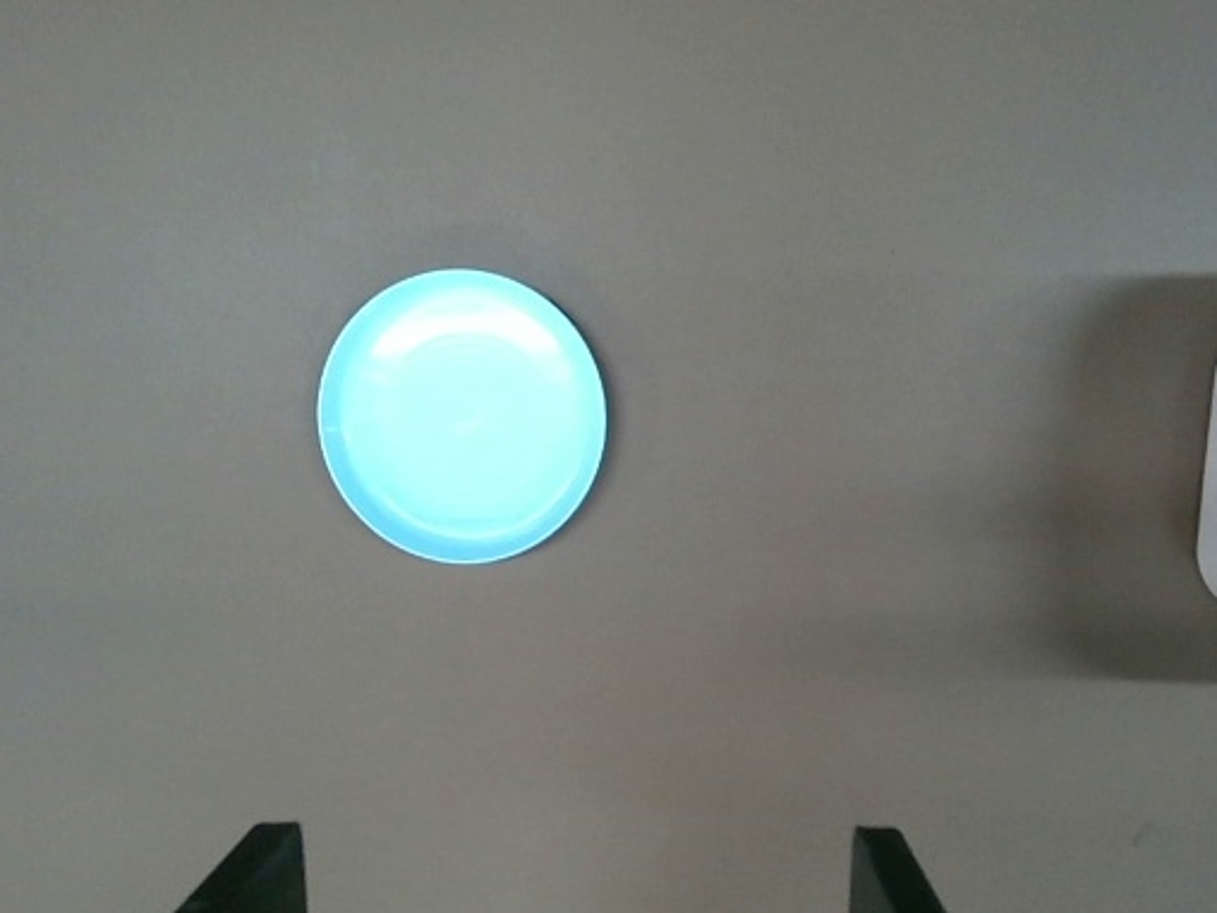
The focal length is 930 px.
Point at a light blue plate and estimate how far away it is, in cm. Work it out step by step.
Pixel: (461, 391)
Edges: (462, 271), (462, 561)
Span in pixels = 561 - 271 = 290 px
Physical span ≈ 18.3 cm
Depth = focal length × physical span / span in pixels = 930 × 18.3 / 290 = 58.7 cm
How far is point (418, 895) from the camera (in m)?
0.657
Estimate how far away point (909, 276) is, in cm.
57.5
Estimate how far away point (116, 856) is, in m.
0.666
